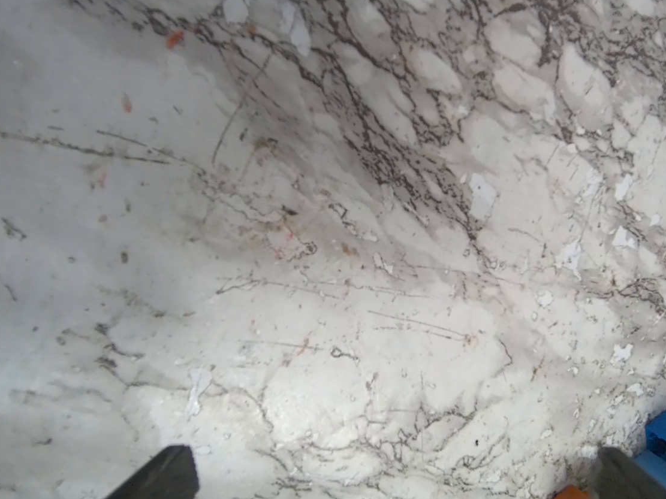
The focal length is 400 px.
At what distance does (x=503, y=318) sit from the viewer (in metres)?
0.173

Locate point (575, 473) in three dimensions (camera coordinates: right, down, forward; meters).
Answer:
(0.133, 0.114, 0.207)

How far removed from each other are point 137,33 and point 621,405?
27.1 cm

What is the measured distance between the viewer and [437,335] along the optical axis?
0.542 ft

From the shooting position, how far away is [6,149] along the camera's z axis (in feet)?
0.382

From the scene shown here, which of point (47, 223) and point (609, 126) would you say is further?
point (609, 126)

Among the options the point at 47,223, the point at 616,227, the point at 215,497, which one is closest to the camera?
the point at 47,223

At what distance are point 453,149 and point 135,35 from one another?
0.108 metres

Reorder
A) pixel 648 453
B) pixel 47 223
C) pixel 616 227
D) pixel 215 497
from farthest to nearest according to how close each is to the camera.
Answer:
pixel 648 453
pixel 616 227
pixel 215 497
pixel 47 223

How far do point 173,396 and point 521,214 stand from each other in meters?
0.147

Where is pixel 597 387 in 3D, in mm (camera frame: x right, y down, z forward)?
(141, 69, 200)

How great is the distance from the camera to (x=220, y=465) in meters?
0.151

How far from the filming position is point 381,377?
16.2 centimetres

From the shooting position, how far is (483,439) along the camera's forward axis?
0.184 m

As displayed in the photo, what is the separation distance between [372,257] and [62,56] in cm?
10.6

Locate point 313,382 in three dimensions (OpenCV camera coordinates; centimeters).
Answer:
(-0.6, 4.6, 15.4)

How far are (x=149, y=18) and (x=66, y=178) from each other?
0.047 metres

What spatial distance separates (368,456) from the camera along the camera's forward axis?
0.168m

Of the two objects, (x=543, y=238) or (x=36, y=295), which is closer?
(x=36, y=295)

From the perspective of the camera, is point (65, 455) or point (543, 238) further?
point (543, 238)

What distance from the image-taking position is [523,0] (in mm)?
146

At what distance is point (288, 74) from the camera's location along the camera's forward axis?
5.11 inches

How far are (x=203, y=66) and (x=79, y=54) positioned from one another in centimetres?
3.0
